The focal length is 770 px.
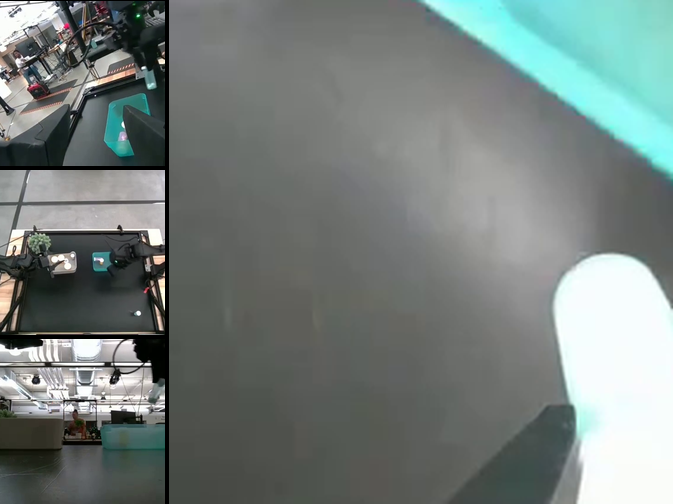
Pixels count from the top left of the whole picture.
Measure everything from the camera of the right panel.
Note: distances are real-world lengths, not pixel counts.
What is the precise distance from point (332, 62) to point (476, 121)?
2.34 inches

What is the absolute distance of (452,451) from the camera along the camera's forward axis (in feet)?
0.98

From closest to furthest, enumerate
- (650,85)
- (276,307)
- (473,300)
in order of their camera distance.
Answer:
1. (650,85)
2. (473,300)
3. (276,307)

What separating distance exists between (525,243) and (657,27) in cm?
8.8

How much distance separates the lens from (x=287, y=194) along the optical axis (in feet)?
1.04

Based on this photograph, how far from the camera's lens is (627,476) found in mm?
86

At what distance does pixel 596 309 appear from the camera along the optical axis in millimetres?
129

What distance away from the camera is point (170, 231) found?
1.109 feet

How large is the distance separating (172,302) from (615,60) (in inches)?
7.91

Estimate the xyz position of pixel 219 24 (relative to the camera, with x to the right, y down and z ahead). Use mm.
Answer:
(-72, -85, 323)

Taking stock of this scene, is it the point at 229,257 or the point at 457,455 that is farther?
the point at 229,257

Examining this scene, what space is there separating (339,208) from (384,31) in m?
0.07

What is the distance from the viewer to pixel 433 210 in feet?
0.96

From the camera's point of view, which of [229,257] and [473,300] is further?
[229,257]

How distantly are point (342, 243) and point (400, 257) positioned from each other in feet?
0.08

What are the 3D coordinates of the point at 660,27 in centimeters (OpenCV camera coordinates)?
(8.0, -7.7, 25.5)

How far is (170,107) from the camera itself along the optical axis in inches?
13.14

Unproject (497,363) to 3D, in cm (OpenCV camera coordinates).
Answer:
(2.9, 4.2, 28.8)

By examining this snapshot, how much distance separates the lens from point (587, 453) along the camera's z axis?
91mm

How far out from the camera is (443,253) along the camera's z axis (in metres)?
0.29

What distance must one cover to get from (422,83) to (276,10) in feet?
0.21

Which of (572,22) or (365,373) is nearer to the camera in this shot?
(572,22)

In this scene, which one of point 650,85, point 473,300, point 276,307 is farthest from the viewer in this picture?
point 276,307
